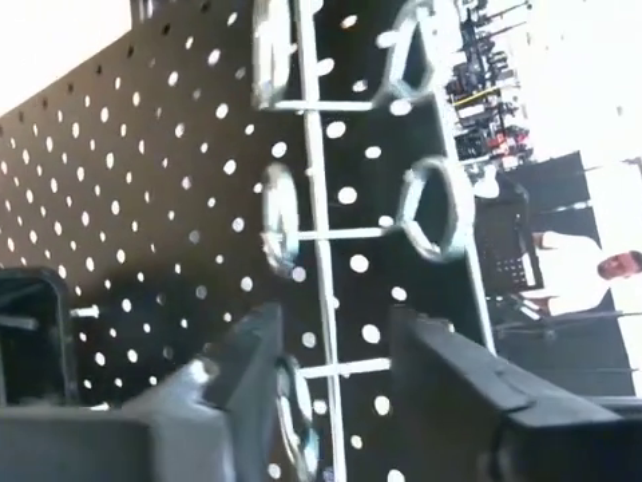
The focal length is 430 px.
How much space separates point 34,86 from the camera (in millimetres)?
455

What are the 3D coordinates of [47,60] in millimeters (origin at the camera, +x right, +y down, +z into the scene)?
(-318, -209, 477)

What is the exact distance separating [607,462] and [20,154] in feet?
1.063

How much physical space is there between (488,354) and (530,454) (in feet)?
0.084

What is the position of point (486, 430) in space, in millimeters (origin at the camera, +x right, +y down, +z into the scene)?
(23, 27, 62)

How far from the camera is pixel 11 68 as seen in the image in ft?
1.437

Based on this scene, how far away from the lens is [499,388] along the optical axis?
65 mm

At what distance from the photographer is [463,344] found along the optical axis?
8.1 cm

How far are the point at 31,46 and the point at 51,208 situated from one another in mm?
338

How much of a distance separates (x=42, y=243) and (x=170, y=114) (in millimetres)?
126

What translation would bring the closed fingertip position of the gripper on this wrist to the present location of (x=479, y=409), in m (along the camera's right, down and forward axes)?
(0.019, 0.006, -0.046)

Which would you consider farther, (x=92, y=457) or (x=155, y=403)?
(x=155, y=403)

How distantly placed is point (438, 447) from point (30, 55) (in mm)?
571

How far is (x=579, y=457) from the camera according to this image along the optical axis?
0.045m

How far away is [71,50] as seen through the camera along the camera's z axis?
50.8 cm

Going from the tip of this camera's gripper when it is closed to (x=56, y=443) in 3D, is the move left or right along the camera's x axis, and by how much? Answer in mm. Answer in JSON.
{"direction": "left", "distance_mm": 25}

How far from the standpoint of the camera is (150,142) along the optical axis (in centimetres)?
21.0

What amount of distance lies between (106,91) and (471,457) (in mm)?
241

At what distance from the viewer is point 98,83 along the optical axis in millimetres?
229

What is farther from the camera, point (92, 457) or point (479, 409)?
point (479, 409)

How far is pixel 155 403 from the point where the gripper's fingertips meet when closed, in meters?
0.061

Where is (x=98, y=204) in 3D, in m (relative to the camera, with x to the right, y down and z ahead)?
(-0.122, -0.020, 0.228)

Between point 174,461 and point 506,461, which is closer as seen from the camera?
point 174,461

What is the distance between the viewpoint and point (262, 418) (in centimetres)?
7.8
